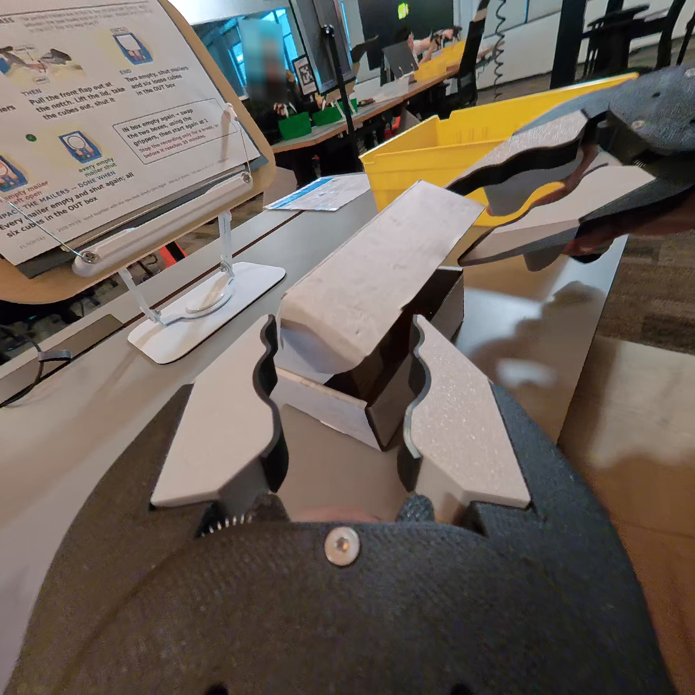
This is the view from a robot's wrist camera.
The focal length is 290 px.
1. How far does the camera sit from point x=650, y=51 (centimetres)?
It's 393.1 cm away.
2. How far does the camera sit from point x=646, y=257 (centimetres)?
It's 129.2 cm away.
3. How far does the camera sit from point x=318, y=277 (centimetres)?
It's 14.5 cm away.
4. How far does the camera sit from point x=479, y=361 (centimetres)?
It's 23.7 cm away.
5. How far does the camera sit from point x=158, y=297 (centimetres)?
It's 54.1 cm away.
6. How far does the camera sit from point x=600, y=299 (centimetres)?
It's 24.9 cm away.
